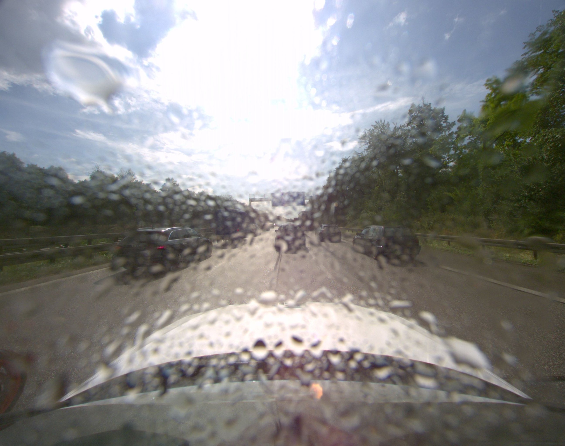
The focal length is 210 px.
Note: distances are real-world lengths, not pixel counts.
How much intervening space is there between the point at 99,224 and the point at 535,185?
89.4m

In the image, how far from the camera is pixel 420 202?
76.3ft

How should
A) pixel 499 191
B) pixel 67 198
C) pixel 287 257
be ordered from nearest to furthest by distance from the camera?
pixel 287 257 → pixel 499 191 → pixel 67 198

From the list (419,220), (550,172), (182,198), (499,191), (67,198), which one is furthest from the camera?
(182,198)

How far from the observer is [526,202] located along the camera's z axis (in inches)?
425

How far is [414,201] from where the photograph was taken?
2464 centimetres

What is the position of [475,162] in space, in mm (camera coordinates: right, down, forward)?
(14876, -4620, 16680)

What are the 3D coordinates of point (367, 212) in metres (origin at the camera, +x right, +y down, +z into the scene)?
(14.34, -1.68, 37.31)

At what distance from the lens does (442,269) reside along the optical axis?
662 cm

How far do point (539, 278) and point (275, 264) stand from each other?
730 centimetres

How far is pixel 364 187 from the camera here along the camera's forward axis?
56037mm

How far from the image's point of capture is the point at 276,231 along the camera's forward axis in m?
11.7

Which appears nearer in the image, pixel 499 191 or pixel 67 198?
pixel 499 191

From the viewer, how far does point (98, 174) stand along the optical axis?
5317 cm

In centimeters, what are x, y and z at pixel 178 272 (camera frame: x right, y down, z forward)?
(-351, 162, 689)

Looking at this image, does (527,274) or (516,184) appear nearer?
(527,274)

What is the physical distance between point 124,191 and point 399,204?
77.9 meters

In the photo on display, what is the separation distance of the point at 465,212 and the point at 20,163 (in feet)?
241

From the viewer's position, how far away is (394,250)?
7898 mm

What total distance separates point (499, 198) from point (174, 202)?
83608mm

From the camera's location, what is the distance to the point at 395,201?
3134cm

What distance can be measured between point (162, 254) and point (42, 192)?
58391 mm

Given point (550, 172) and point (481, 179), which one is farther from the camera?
point (481, 179)
